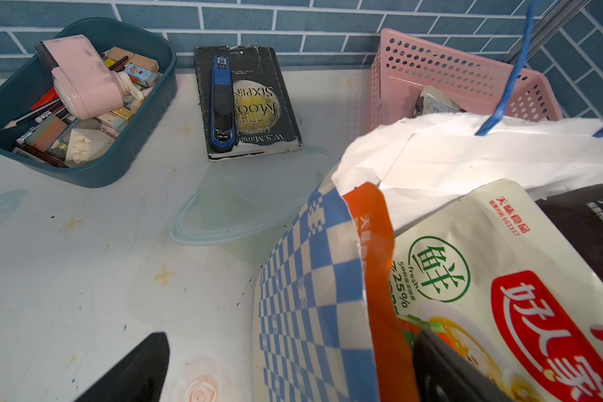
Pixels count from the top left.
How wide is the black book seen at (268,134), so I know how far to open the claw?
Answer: Probably around 14.7 cm.
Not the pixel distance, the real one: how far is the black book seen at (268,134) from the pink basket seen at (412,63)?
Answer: I get 34.3 cm.
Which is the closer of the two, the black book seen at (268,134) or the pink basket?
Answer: Should be the black book.
